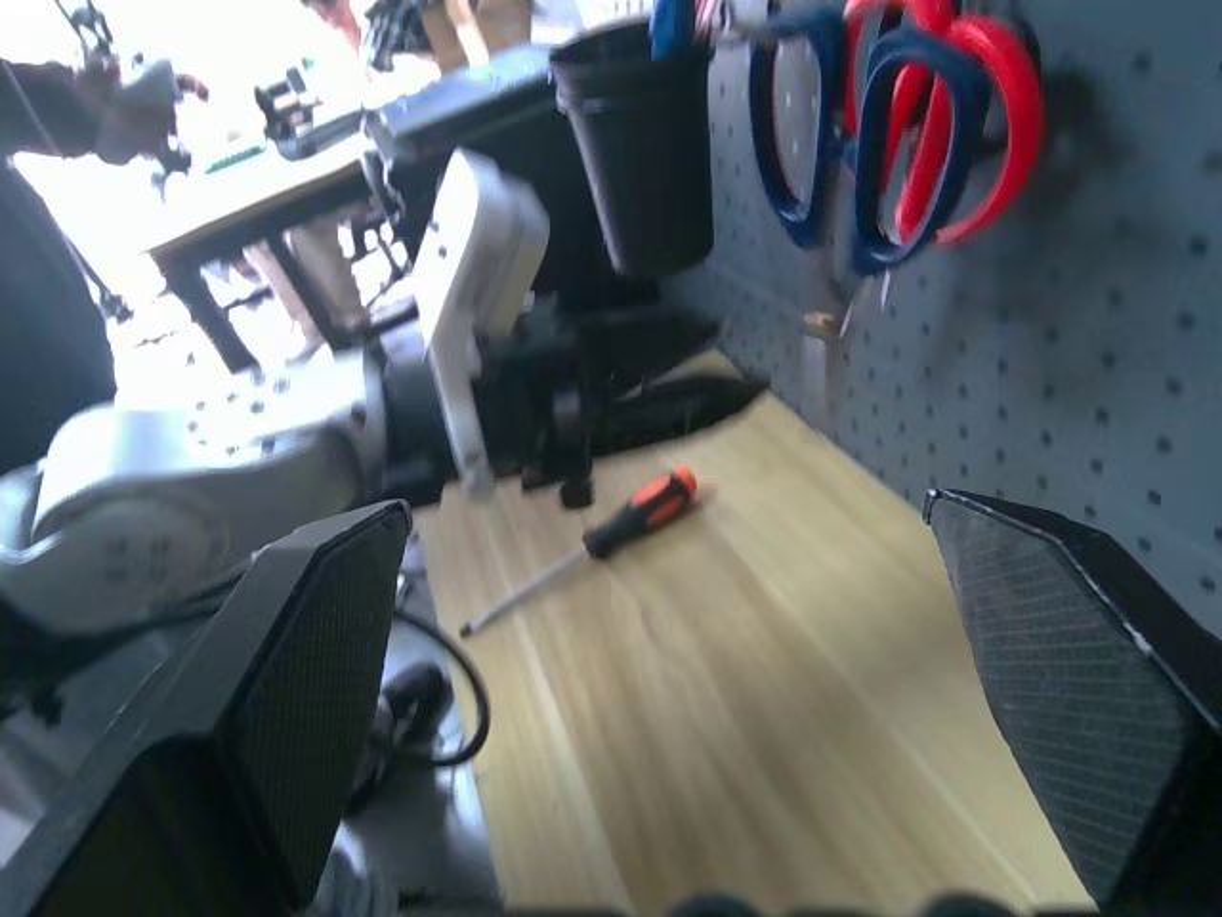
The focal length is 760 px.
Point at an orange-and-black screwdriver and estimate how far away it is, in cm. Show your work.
Pixel: (659, 501)
Edges: (461, 635), (694, 479)
Span in pixels = √((694 − 461)² + (635 − 479)²) = 280 px
Actual span ≈ 17.8 cm
Distance from the camera = focal length × actual span ÷ span in pixels = 760 × 17.8 ÷ 280 = 48.3 cm
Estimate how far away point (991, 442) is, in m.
0.338
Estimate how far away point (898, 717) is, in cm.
33.9
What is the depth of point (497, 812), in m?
0.367
